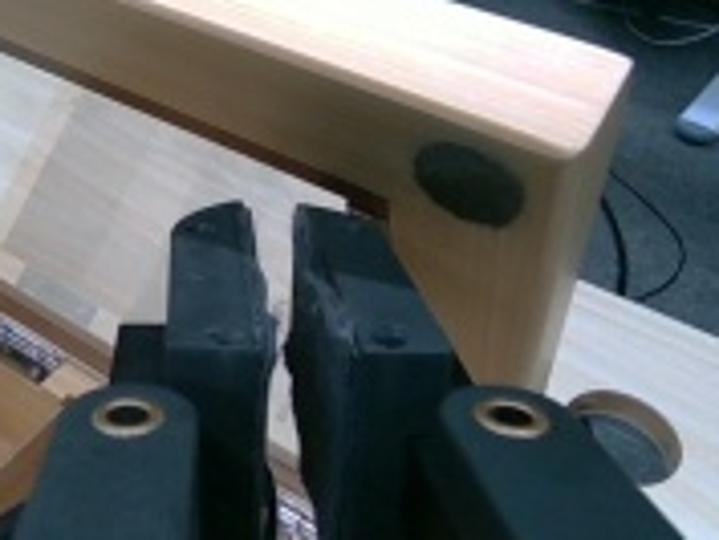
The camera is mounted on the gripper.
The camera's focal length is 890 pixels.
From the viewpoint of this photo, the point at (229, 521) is 8 centimetres away.
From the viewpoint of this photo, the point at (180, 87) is 11 centimetres away.
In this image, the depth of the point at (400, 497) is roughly 8 centimetres.
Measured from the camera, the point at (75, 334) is 31 centimetres away.
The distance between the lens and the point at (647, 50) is 184 centimetres.
